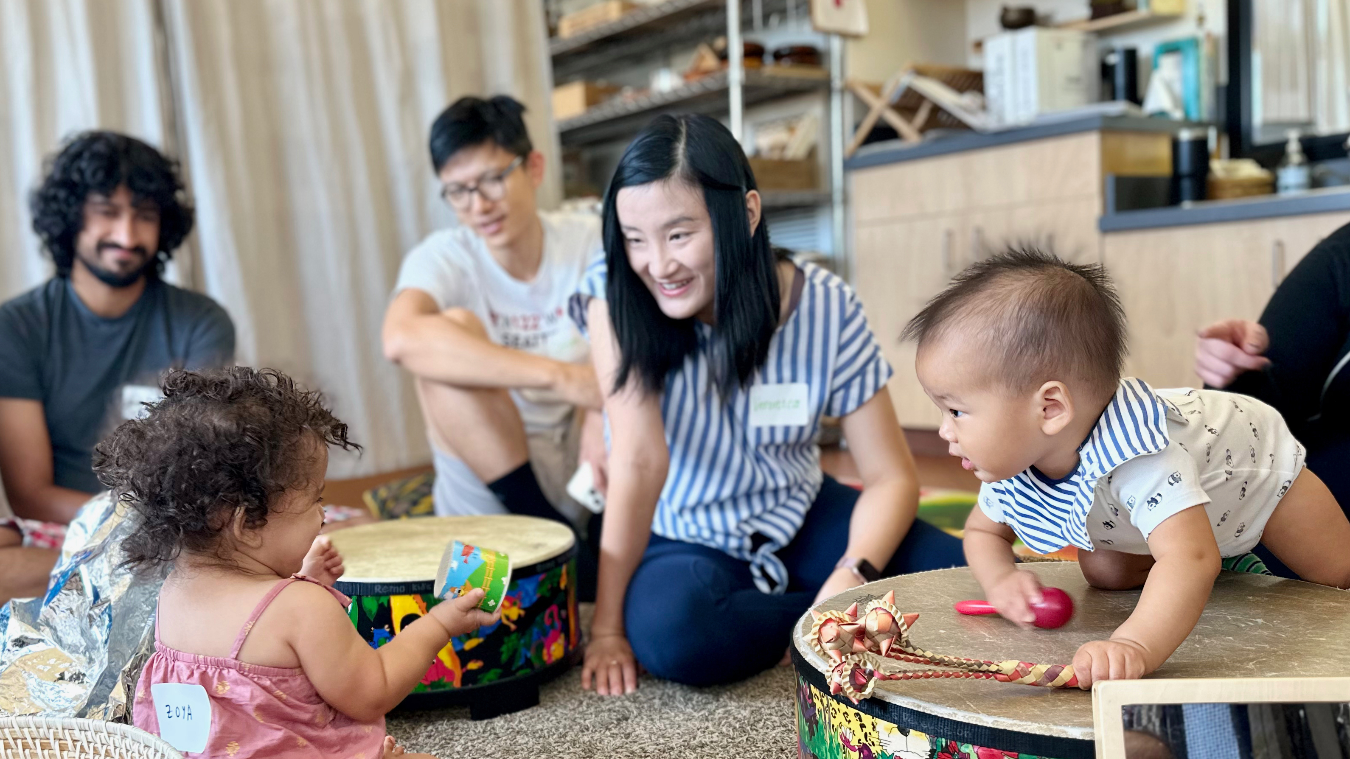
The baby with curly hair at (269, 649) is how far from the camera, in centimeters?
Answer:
174 cm.
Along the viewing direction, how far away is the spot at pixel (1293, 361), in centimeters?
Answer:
226 cm.
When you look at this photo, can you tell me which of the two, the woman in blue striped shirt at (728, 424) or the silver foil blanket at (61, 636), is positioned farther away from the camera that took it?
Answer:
The woman in blue striped shirt.
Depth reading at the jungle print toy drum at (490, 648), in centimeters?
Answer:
228 cm.
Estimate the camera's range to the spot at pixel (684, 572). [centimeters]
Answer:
231 cm.
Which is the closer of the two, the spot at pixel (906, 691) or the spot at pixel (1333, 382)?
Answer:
The spot at pixel (906, 691).
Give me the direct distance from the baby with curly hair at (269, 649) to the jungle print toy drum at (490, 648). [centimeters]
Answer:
58 cm.
